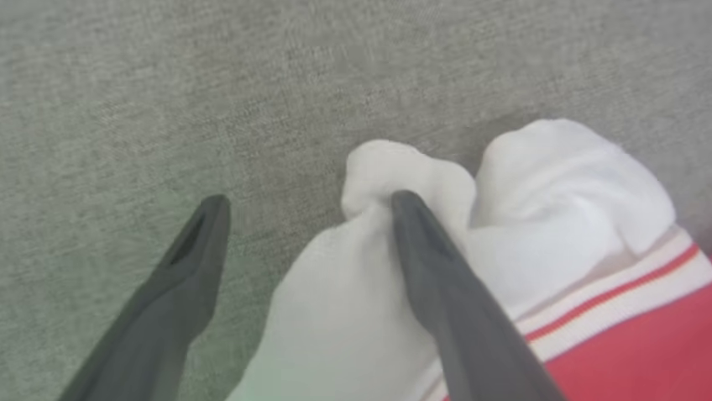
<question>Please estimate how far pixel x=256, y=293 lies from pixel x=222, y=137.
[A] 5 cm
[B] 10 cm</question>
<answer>[A] 5 cm</answer>
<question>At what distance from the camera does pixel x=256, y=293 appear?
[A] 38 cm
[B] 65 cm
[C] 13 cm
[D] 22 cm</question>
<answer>[C] 13 cm</answer>
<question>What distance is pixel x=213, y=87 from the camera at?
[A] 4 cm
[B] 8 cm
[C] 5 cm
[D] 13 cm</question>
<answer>[D] 13 cm</answer>
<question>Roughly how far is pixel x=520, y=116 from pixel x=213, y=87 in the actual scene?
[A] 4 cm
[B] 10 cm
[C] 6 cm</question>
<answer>[B] 10 cm</answer>
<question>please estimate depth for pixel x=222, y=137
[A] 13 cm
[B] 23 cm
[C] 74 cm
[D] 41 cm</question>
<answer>[A] 13 cm</answer>
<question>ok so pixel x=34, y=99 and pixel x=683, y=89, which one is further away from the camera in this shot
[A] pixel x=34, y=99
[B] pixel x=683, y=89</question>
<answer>[B] pixel x=683, y=89</answer>
